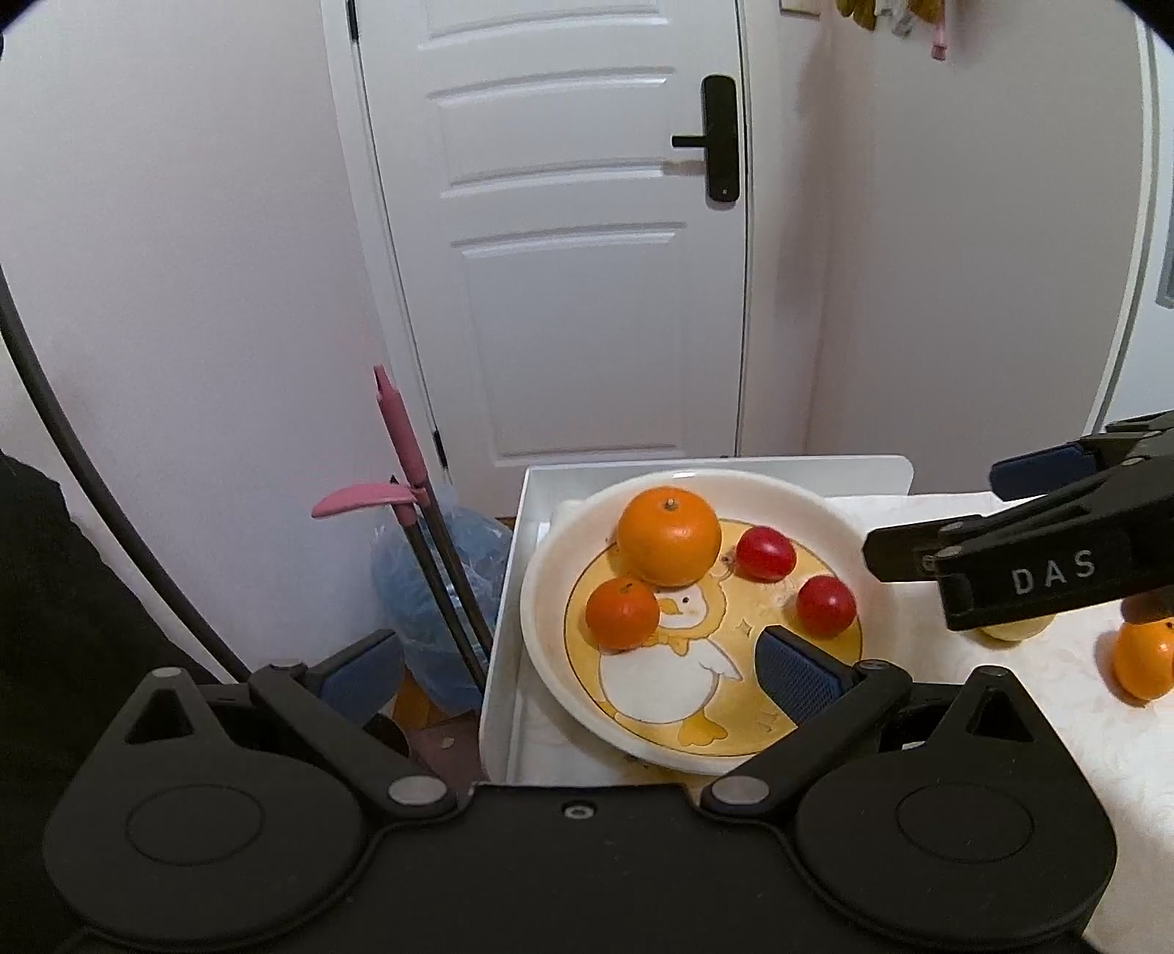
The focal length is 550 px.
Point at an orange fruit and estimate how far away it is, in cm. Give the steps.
Position in the image: (666, 534)
Edges: (622, 513), (715, 559)
Size in the image = sqrt((715 - 622)^2 + (559 - 513)^2) = 104 px
Actual size ≈ 5.8 cm
Distance from the camera = focal length * actual size / size in the image = 550 * 5.8 / 104 = 30.7 cm
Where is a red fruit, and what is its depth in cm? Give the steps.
Position in the image: (764, 555)
Edges: (757, 581), (774, 530)
Size in the image = sqrt((774 - 757)^2 + (581 - 530)^2) = 54 px
Actual size ≈ 3.1 cm
Distance from the camera = focal length * actual size / size in the image = 550 * 3.1 / 54 = 31.6 cm
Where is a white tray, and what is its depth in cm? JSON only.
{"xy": [532, 743], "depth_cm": 23.9}
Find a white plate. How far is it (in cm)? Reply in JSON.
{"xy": [748, 498], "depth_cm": 33.9}
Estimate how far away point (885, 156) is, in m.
0.685
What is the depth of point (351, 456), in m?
1.043
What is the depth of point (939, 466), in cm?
72.2
